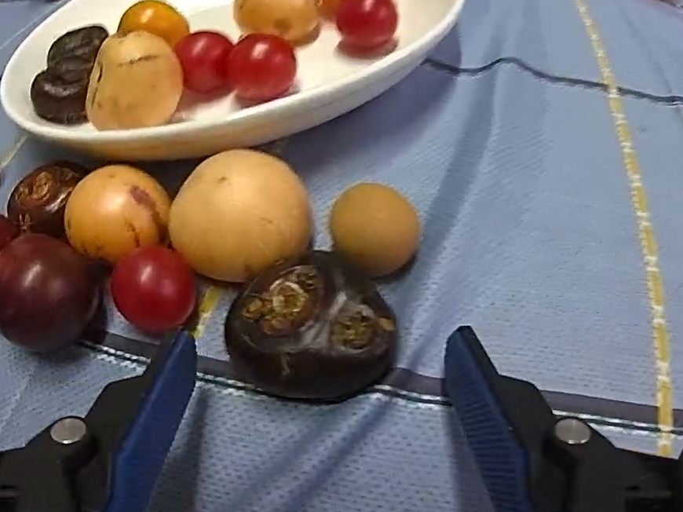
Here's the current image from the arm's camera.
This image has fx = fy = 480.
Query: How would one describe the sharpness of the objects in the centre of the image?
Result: Slightly soft but recognisable
Query: Do you know how wide the dark wrinkled fruit at column 310, row 323 is? Use inches.
Result: 1.7
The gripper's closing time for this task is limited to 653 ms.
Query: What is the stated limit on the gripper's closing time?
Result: 653 ms
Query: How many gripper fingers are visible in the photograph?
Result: There are two gripper fingers visible.
Query: camera to the dark wrinkled fruit at column 310, row 323 distance pls
Use inches.
Result: 4.7
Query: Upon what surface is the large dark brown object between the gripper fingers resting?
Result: A blue patterned cloth
